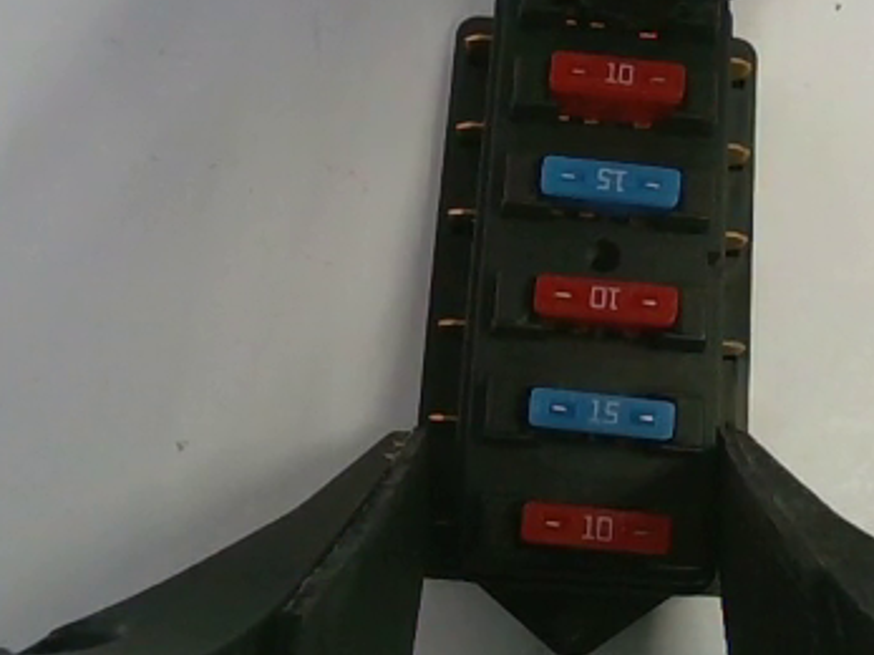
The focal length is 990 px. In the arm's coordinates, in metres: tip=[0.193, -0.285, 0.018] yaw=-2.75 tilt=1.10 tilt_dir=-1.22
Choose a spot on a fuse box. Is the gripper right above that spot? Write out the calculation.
Fuse box: at (598, 301)
Where the gripper would land: (530, 445)
Gap right in the picture ≈ 0.009 m
Gap up in the picture ≈ 0.019 m
Picture right, in the arm's axes = (cos(yaw), sin(yaw)) = (cos(-2.75), sin(-2.75)) = (-0.924, -0.382)
Picture up, in the arm's axes = (-sin(yaw), cos(yaw)) = (0.382, -0.924)
Move = gap right × picture right + gap up × picture up = 0.009 × (-0.924, -0.382) + 0.019 × (0.382, -0.924) = (-0.001, -0.021) m
Goal = tip + move = (0.193, -0.285) + (-0.001, -0.021) = (0.192, -0.306) m
Length of the move = √((-0.001)² + (-0.021)²) = 0.021 m
Lined up (within 0.02 m)? 0.021 ≥ 0.02, so no
